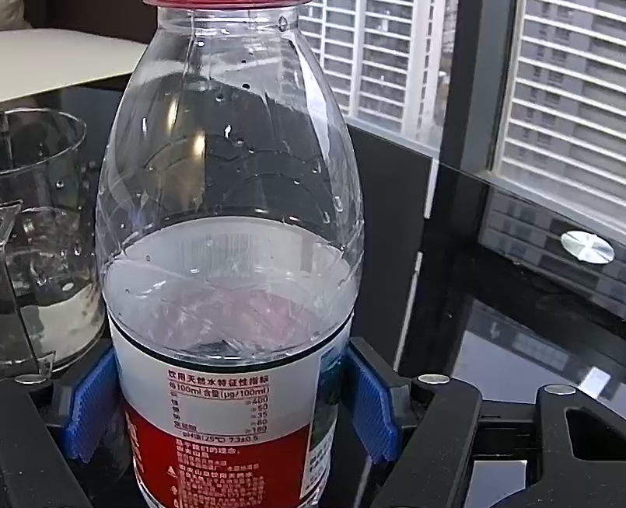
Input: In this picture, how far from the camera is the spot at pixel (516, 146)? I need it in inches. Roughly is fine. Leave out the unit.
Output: 56
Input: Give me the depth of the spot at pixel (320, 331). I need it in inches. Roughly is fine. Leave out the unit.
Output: 4
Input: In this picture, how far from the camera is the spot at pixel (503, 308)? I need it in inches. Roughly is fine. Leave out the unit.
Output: 12
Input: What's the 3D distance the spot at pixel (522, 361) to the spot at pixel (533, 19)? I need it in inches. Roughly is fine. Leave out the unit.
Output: 49
